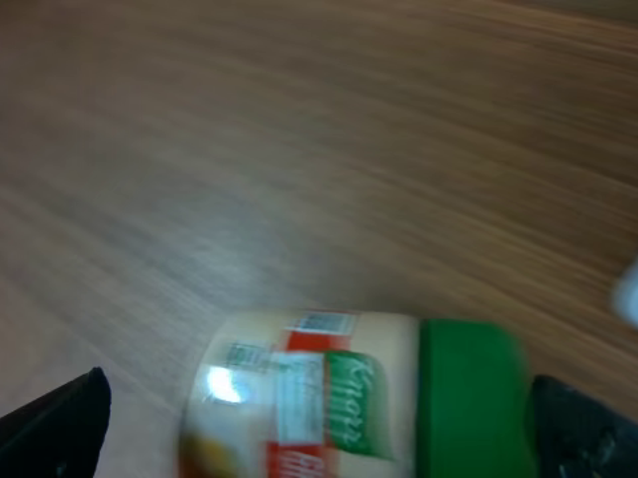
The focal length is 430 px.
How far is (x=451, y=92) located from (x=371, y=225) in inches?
3.43

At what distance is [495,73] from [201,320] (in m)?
0.191

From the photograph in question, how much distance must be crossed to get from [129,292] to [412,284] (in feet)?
0.433

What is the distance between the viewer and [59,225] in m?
0.235

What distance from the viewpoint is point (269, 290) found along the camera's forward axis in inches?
7.52

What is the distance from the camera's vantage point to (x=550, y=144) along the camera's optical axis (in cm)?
19.7

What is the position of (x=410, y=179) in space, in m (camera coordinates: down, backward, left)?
(-0.028, -0.203, -0.043)

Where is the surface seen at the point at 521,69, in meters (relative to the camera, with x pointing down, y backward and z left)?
(-0.087, -0.220, -0.104)

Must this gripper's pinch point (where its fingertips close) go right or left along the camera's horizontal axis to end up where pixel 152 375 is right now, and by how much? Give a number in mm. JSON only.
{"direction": "left", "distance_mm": 71}

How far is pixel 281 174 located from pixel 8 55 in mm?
269

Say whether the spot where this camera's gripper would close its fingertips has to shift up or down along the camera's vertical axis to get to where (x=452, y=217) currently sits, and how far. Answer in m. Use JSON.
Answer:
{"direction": "up", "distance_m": 0.044}

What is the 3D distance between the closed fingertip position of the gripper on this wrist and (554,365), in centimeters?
10.5

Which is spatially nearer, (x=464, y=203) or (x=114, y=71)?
(x=464, y=203)

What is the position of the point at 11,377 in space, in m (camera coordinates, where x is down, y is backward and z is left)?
(0.064, -0.197, 0.142)

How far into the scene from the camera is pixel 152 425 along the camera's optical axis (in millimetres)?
173

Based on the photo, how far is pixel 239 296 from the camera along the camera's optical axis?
0.632 feet

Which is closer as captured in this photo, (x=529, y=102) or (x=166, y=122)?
(x=529, y=102)

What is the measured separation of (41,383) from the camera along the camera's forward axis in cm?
19.2

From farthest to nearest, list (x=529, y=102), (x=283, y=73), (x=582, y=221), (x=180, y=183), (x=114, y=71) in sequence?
(x=114, y=71)
(x=283, y=73)
(x=180, y=183)
(x=529, y=102)
(x=582, y=221)

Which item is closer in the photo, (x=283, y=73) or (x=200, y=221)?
(x=200, y=221)

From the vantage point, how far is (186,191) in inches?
8.95

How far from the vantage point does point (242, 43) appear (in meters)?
0.276

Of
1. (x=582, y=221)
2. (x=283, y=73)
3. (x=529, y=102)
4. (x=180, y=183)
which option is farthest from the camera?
(x=283, y=73)

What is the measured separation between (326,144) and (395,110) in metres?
0.040

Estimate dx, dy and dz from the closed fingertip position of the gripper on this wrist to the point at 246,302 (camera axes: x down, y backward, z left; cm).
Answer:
(-0.7, -9.6, 3.2)

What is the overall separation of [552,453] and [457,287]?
93 millimetres

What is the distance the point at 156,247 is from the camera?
214 millimetres
